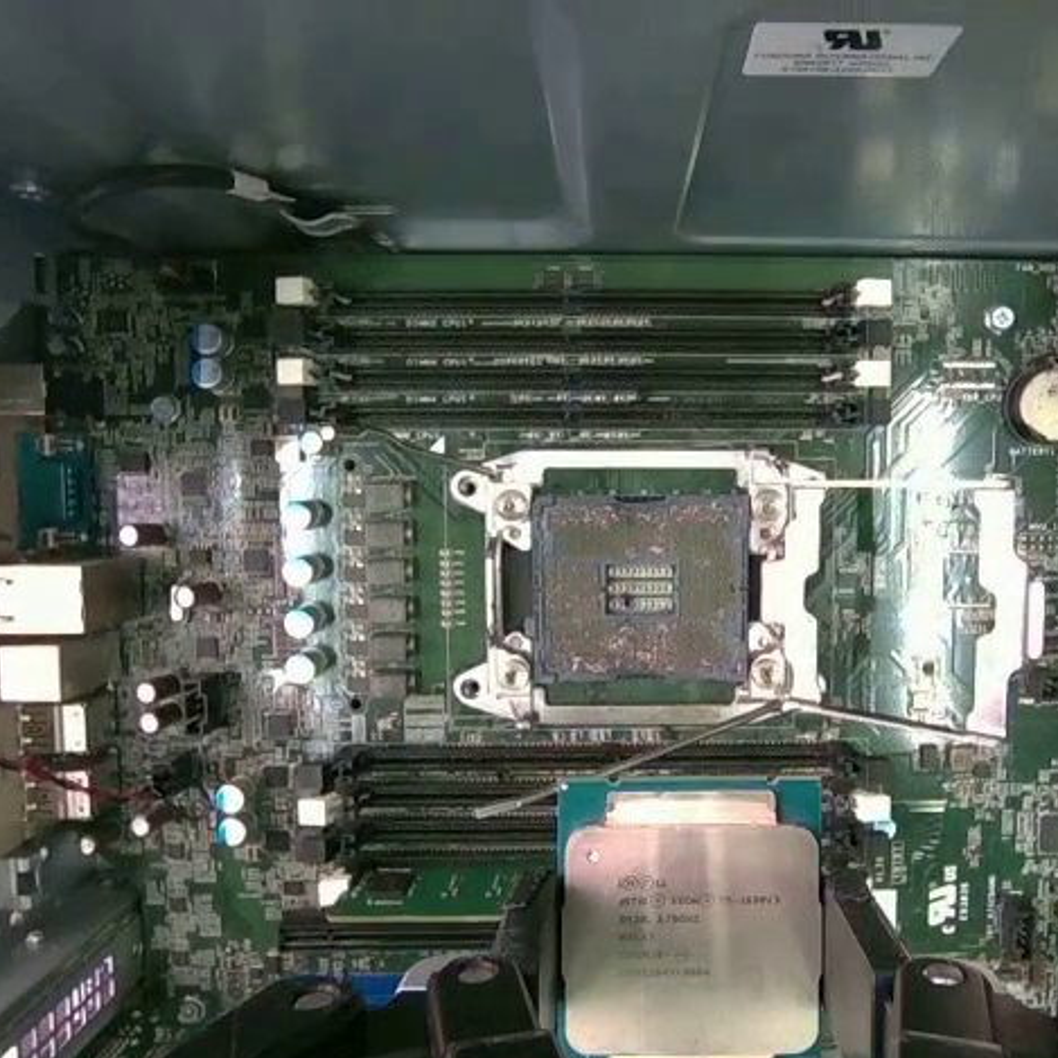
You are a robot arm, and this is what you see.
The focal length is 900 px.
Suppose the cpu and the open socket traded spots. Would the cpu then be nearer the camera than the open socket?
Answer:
No.
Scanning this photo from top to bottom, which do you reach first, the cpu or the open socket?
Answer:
The open socket.
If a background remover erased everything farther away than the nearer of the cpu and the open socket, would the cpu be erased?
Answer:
No.
